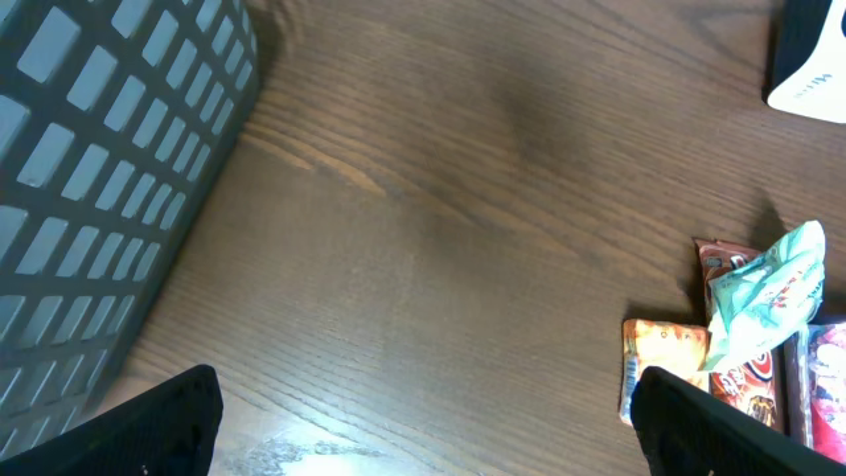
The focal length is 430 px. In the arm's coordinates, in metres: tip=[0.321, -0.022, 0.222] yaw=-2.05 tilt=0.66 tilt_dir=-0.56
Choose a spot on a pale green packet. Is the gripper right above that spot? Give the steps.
Pale green packet: pixel (768, 295)
Where the gripper would land: (404, 345)
Gap right in the picture ≈ 0.246 m
Gap up in the picture ≈ 0.036 m
Picture right, in the arm's axes = (cos(yaw), sin(yaw)) = (cos(-2.05), sin(-2.05)) = (-0.461, -0.887)
Picture up, in the arm's axes = (-sin(yaw), cos(yaw)) = (0.887, -0.461)
Move = gap right · picture right + gap up · picture up = 0.246 · (-0.461, -0.887) + 0.036 · (0.887, -0.461) = (-0.081, -0.235) m
Goal = tip + move = (0.321, -0.022) + (-0.081, -0.235) = (0.240, -0.257) m
Distance to move = √((-0.081)² + (-0.235)²) = 0.249 m
Lined up (within 0.02 m)? 0.249 ≥ 0.02, so no
